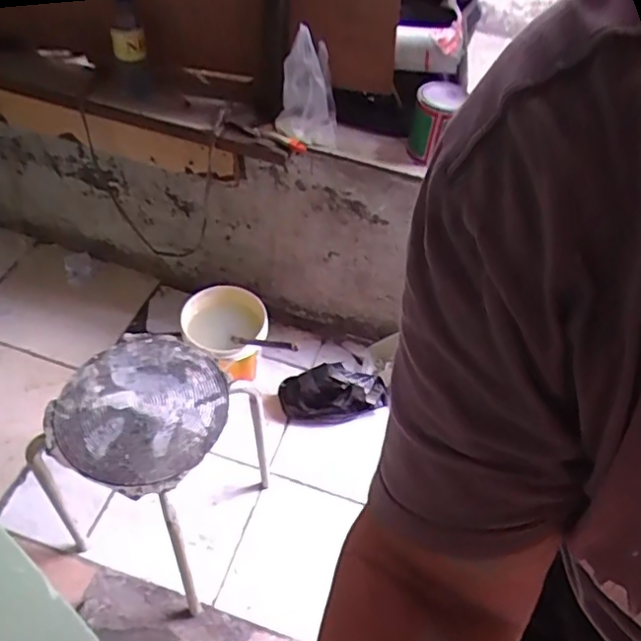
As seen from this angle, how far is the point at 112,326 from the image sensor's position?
5.766 feet

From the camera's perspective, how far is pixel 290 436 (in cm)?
147.7

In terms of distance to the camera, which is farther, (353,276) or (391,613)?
(353,276)

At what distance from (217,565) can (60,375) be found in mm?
688

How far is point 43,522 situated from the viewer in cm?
132.2

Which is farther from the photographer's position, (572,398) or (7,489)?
(7,489)

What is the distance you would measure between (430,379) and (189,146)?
1.288 metres

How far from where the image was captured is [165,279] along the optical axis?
5.956 feet

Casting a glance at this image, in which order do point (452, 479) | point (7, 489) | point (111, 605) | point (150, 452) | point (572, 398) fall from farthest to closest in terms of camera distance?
1. point (7, 489)
2. point (111, 605)
3. point (150, 452)
4. point (452, 479)
5. point (572, 398)

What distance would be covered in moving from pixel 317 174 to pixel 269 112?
0.543ft

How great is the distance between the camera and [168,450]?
89.5 cm

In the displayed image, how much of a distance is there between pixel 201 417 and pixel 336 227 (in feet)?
2.247

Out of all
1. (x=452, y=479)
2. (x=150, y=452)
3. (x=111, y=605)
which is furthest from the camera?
(x=111, y=605)

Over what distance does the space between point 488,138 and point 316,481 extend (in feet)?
4.288

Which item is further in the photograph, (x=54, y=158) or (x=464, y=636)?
(x=54, y=158)

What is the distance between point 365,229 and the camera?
1.382 meters

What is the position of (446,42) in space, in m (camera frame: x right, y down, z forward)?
(0.257, -0.567, 1.220)

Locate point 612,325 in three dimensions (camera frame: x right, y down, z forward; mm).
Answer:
(96, 2, 195)

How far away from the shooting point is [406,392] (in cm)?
30.0

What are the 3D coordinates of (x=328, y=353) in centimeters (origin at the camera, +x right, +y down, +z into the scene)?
(2.3, 9.2, 165.6)

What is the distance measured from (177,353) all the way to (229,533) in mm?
497

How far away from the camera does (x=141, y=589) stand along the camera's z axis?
1209mm

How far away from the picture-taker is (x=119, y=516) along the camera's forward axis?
4.277ft
